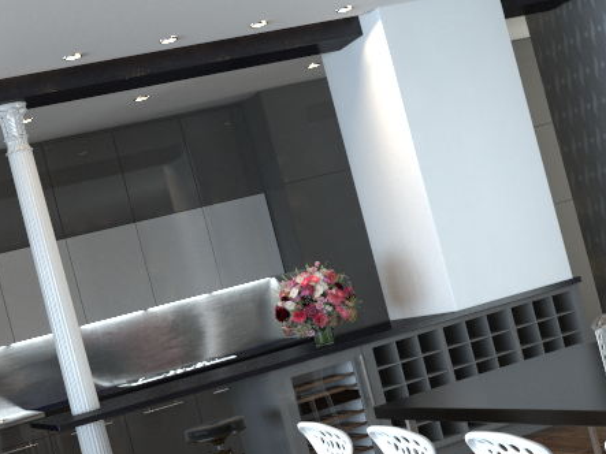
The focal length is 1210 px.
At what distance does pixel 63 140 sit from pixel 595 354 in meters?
5.54

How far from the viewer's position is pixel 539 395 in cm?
477

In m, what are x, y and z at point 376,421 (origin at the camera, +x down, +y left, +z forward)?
(1.24, -0.47, 7.70)

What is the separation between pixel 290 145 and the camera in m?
10.2

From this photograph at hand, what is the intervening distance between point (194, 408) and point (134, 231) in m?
1.56

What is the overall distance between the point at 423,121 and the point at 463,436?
2.09m

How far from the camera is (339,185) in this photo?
10.3 metres

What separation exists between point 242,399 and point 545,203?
2.45m

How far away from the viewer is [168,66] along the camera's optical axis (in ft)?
25.4

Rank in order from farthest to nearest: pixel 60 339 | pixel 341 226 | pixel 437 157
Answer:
1. pixel 341 226
2. pixel 437 157
3. pixel 60 339

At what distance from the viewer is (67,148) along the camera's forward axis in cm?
986

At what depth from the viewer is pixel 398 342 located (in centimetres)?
813

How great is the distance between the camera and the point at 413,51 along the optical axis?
810 centimetres

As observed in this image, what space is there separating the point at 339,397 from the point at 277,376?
44cm

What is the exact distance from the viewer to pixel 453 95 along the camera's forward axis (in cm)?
817

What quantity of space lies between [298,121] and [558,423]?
6.15 m

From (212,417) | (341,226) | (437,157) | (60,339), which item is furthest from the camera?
(341,226)

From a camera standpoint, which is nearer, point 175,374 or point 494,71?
point 494,71

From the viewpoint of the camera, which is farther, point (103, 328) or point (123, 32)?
point (103, 328)

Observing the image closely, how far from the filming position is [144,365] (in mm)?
10235

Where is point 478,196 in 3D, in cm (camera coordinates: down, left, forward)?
(-20, -116, 814)

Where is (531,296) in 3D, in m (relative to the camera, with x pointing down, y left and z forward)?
(0.47, -1.53, 8.19)

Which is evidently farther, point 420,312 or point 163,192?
point 163,192
